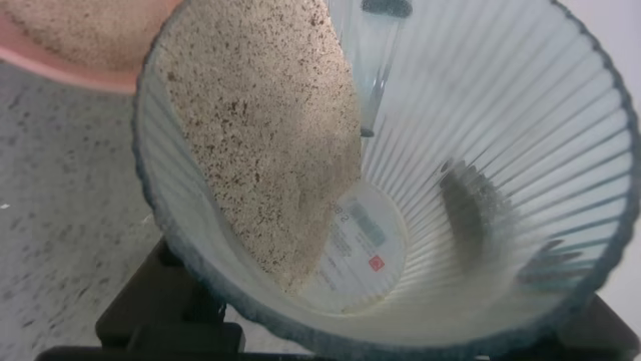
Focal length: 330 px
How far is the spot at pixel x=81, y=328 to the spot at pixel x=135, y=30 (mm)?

Looks like 160 mm.

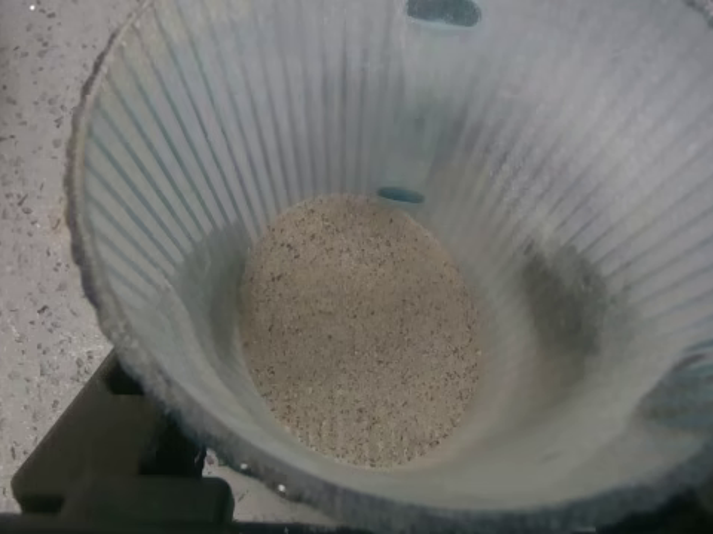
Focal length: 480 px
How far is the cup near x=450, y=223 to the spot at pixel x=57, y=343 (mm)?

Looks like 138 mm.

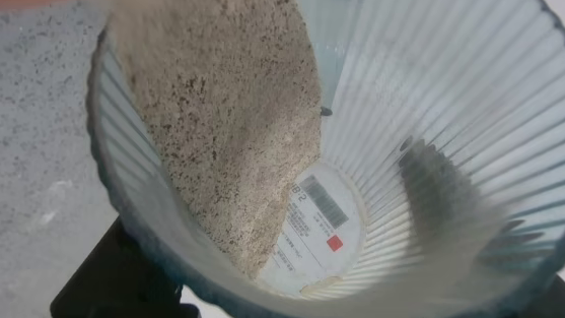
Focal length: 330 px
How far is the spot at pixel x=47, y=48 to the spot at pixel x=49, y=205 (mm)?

Looks like 166 mm.

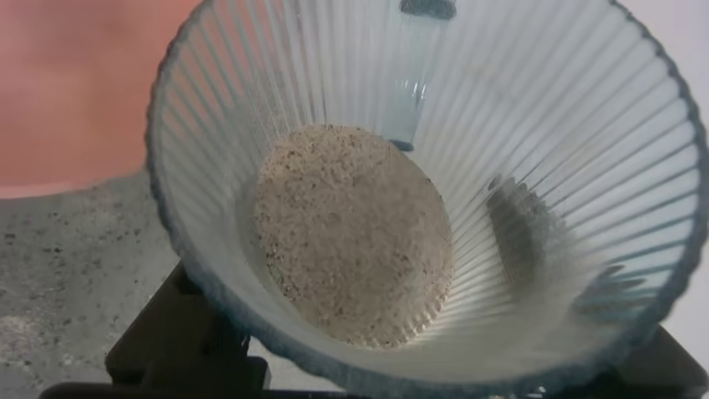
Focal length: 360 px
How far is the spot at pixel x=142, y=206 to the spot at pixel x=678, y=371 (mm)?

Looks like 214 mm.

